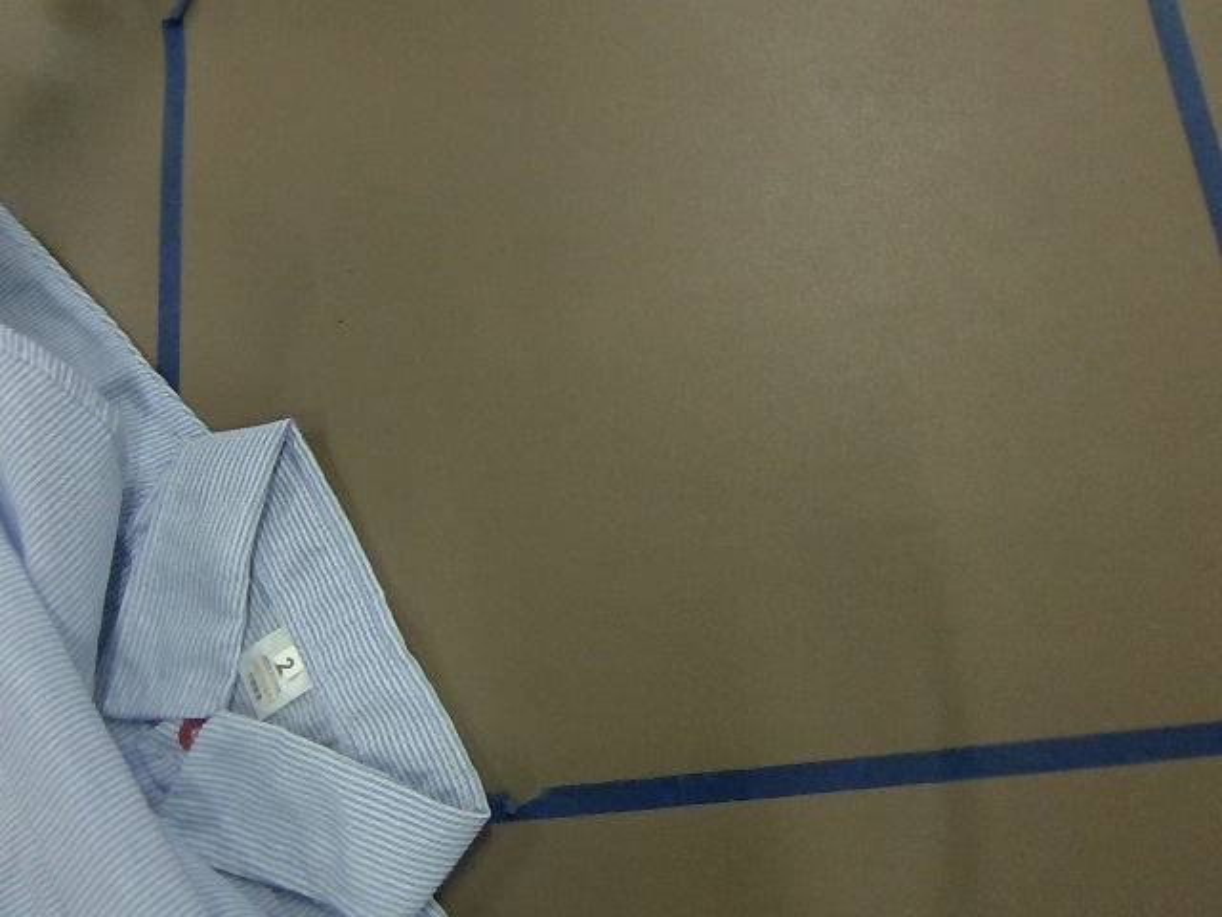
**Question:** Distance from the small white neck label at (272, 671) to the red button at (184, 736)? No need to be exact.
**Answer:** 4 centimetres

**Question:** is the small white neck label thinner than 1 centimetre across
**Answer:** Nope

